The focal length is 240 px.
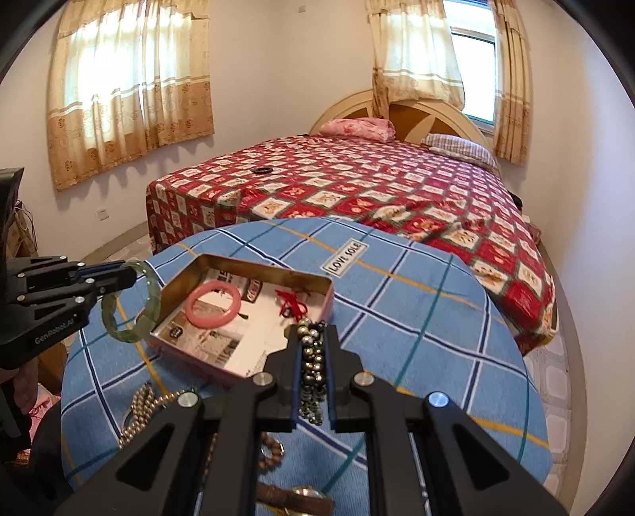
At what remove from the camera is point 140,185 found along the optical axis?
5.208ft

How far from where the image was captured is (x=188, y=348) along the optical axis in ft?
0.831

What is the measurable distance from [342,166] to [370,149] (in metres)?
0.623

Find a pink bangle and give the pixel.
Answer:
(214, 303)

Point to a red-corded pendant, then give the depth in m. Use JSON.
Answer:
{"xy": [293, 305], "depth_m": 0.292}

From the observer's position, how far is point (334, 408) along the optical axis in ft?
0.216

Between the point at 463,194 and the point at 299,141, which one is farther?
the point at 299,141

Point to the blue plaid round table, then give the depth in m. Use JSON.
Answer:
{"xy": [417, 317], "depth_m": 0.280}

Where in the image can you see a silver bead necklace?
(139, 409)

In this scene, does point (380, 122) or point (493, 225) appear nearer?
point (493, 225)

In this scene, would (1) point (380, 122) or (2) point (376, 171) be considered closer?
(2) point (376, 171)

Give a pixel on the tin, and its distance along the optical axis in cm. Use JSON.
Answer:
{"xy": [254, 273], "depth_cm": 32.4}

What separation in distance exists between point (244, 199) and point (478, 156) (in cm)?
175.1

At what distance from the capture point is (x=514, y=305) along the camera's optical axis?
1.044ft

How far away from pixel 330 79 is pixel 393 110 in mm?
761

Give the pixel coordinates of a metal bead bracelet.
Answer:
(312, 369)

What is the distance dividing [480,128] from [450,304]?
7.179 ft

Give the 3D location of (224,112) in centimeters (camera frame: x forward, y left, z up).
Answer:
(193.4, 85.2, 156.5)

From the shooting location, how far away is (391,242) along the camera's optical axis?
41.1 centimetres

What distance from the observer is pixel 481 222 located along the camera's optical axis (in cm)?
50.8

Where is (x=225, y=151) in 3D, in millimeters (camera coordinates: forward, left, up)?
(2183, 868, 1233)

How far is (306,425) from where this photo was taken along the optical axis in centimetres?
18.7

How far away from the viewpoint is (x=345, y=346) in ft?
0.851
